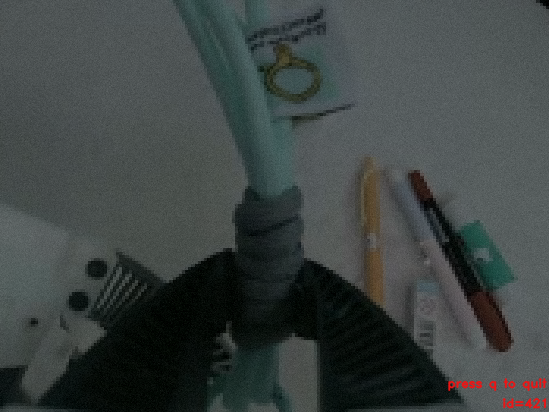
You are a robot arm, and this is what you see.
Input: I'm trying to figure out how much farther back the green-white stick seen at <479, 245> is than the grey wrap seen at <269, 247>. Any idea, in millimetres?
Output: Roughly 242 millimetres farther from the camera.
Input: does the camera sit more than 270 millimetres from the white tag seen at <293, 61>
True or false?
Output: False.
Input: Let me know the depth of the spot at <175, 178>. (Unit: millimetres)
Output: The camera is 383 millimetres from the spot at <175, 178>.
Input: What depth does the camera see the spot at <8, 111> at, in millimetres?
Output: Close to 391 millimetres.
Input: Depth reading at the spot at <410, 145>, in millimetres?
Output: 412 millimetres.
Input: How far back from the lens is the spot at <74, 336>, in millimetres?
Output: The depth is 153 millimetres.
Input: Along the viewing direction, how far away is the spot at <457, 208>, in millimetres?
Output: That's 380 millimetres.
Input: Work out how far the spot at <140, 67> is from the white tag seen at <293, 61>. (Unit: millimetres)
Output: 324 millimetres or so.
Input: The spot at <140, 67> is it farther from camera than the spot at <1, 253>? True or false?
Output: True.
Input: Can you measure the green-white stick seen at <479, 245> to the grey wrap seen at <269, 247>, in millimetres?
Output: About 284 millimetres.
